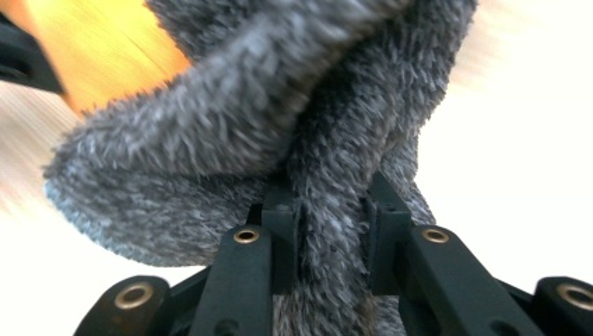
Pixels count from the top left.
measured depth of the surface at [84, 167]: 0.085 m
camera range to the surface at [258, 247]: 0.067 m
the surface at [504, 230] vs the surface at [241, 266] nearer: the surface at [241, 266]
